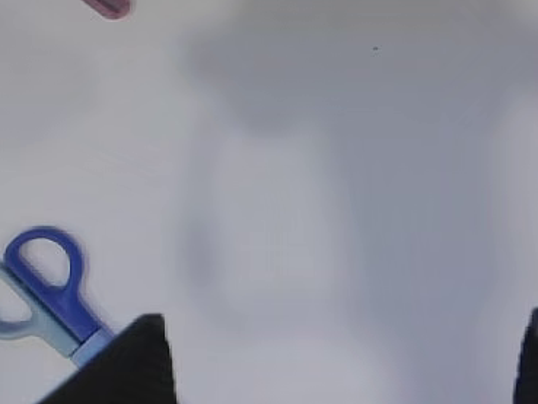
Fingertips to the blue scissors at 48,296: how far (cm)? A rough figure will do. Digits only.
23
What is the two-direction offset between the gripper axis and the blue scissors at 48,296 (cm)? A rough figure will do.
left by 13; down by 10
